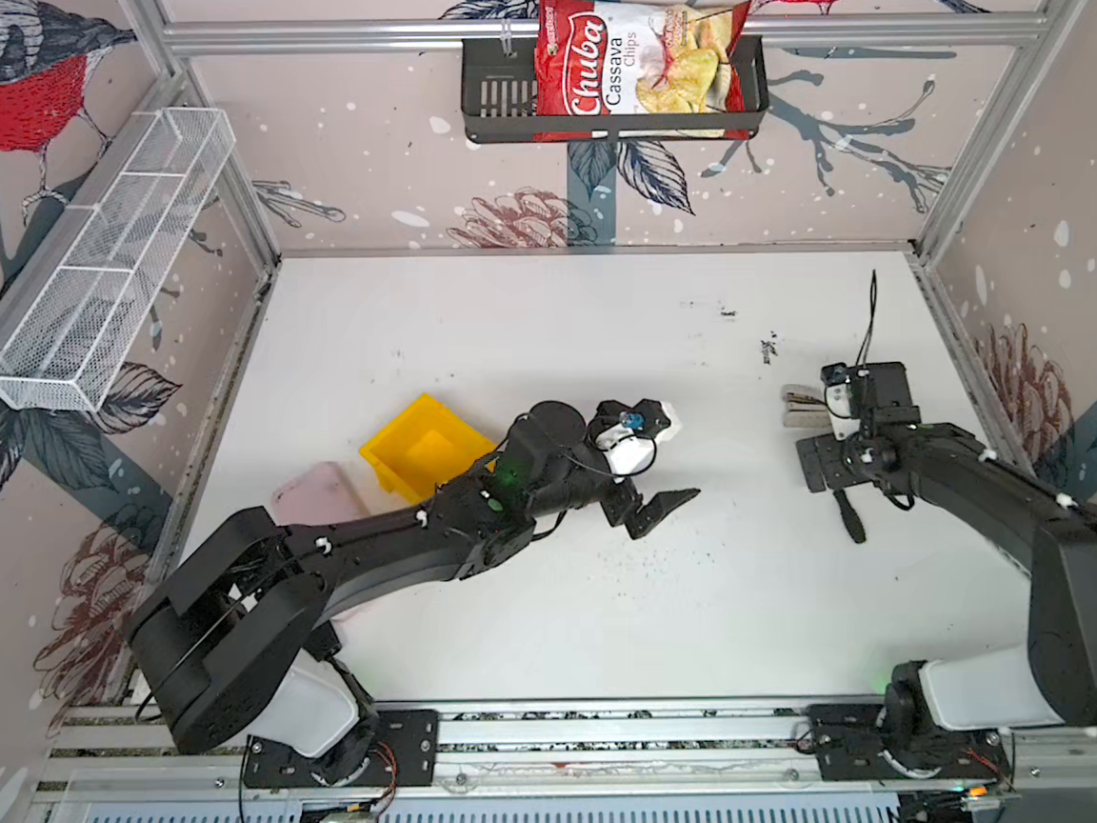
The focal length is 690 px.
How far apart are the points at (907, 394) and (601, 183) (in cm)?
61.5
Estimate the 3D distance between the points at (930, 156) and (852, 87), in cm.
20.4
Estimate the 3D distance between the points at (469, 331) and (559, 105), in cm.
40.0
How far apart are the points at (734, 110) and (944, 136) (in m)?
0.424
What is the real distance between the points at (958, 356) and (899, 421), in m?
0.471
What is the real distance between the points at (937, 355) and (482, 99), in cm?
80.1
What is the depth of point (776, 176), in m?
1.174
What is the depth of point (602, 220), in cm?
123.6
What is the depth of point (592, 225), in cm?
124.3
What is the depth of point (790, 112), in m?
1.078
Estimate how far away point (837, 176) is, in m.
1.164
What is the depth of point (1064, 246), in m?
0.931
